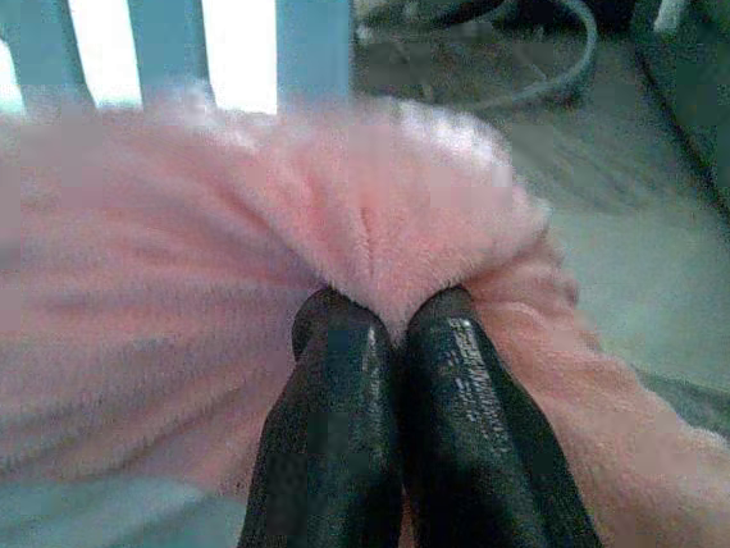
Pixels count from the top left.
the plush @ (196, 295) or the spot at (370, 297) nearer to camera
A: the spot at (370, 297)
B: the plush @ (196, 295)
A
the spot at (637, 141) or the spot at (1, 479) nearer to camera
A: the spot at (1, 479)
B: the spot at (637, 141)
A
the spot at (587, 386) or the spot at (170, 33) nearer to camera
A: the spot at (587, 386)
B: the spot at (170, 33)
A
